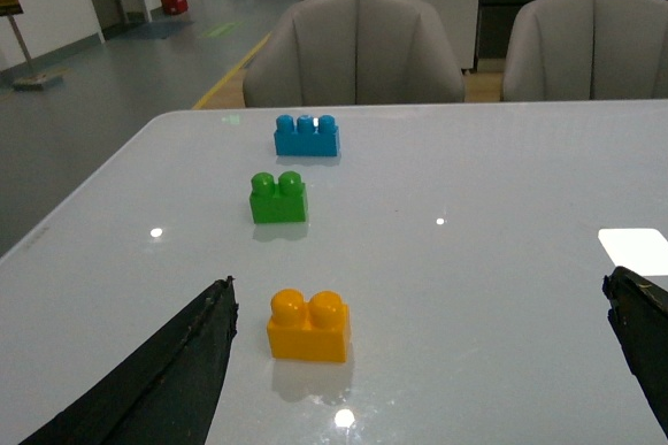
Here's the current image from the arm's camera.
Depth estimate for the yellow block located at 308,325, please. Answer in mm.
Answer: Approximately 369 millimeters.
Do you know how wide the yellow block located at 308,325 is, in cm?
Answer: Approximately 6.7 centimeters.
